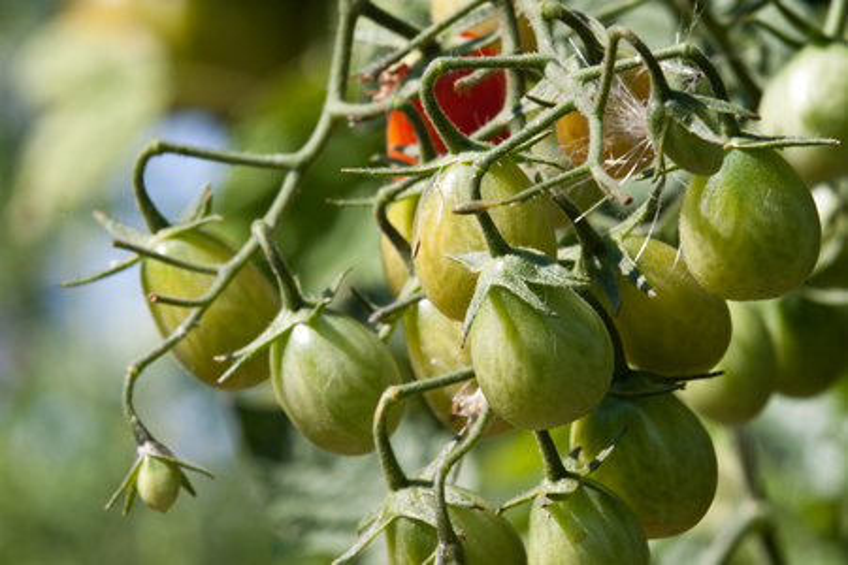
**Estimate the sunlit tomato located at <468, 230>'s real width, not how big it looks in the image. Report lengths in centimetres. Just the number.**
2.8

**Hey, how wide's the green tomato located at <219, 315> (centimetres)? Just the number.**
2.5

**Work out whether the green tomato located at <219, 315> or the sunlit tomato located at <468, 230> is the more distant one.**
green tomato

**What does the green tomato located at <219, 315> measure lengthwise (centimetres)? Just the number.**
3.6

